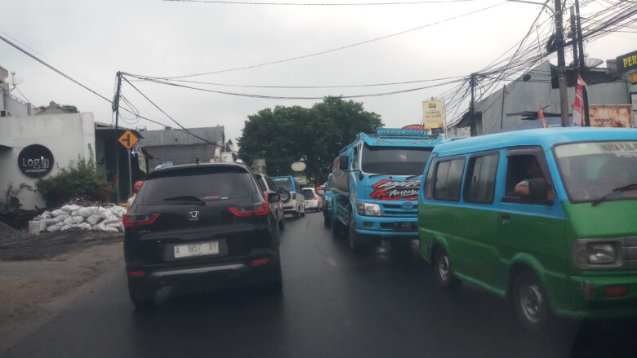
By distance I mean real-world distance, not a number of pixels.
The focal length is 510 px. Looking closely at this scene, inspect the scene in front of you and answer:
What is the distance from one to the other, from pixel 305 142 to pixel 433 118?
70.1 ft

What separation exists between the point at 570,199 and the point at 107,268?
345 inches

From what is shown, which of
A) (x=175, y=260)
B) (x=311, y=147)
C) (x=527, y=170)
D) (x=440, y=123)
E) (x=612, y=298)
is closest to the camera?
(x=612, y=298)

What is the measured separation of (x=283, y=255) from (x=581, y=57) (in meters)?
9.75

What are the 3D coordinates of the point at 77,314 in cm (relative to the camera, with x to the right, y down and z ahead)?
(-298, 168, 637)

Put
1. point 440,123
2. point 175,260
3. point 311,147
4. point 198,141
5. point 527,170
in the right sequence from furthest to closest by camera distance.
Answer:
point 198,141 > point 311,147 > point 440,123 > point 175,260 > point 527,170

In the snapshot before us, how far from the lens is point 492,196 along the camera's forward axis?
5.16m

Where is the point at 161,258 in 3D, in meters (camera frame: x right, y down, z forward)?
(-1.78, 0.90, 5.80)

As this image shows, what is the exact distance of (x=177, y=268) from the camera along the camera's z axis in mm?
5793

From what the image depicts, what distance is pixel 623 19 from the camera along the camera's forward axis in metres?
11.8

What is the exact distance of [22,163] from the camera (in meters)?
20.8

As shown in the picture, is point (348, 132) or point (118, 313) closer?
point (118, 313)

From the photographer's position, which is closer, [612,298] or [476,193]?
[612,298]

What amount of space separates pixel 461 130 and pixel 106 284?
93.7 ft

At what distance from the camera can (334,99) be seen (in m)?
47.9

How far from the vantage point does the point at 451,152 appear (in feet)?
21.0

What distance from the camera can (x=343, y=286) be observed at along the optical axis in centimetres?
718

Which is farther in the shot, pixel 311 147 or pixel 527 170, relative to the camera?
pixel 311 147

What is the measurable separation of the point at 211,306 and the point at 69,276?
410 centimetres

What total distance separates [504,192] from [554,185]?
2.45 feet

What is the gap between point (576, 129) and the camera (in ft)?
15.3

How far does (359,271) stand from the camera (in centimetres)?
828

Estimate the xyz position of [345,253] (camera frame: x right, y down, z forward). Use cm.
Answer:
(57, 154, 1062)
